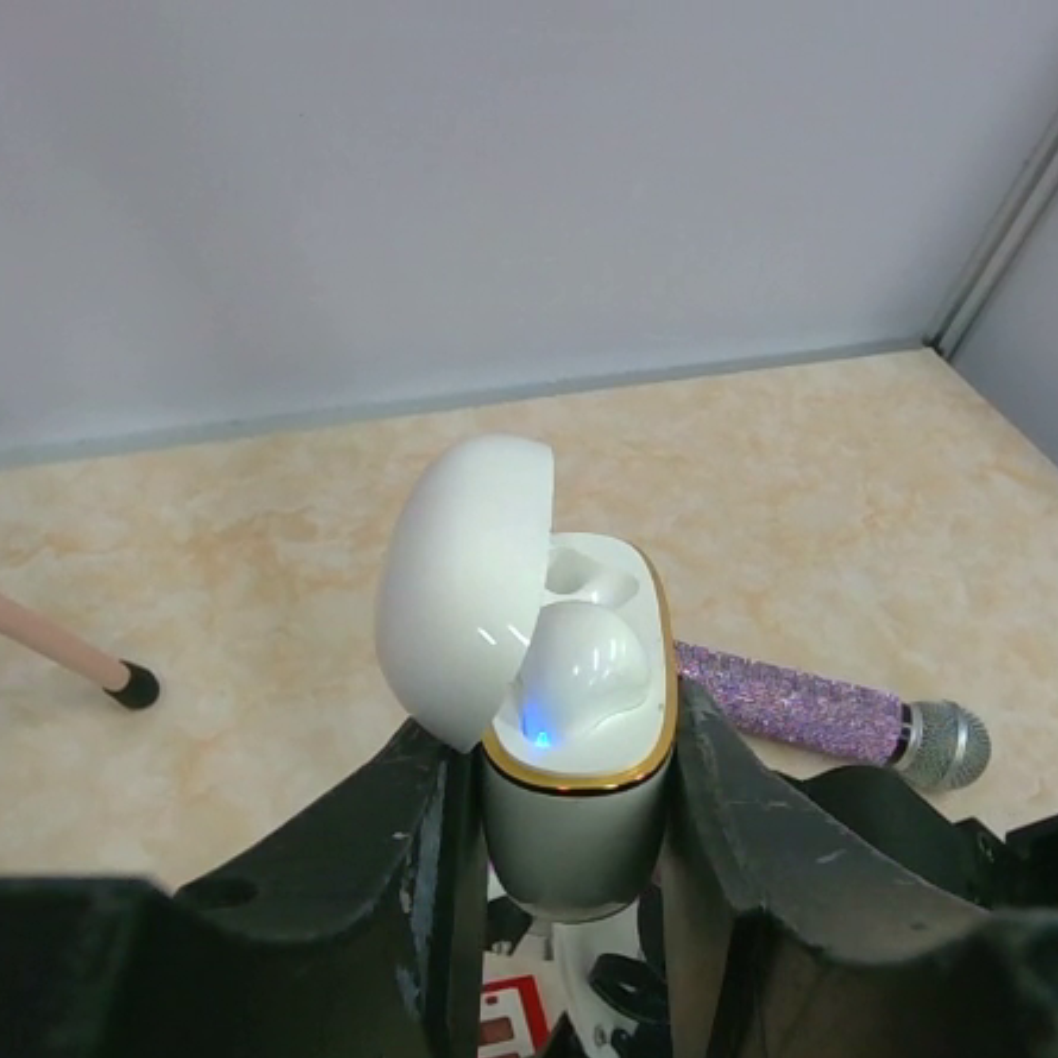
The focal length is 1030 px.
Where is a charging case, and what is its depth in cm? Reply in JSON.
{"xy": [524, 647], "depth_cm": 10.4}
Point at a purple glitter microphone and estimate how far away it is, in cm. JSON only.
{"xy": [826, 714], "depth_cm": 56.0}
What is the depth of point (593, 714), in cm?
11.0
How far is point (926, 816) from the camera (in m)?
0.237
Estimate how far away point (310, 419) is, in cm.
68.2
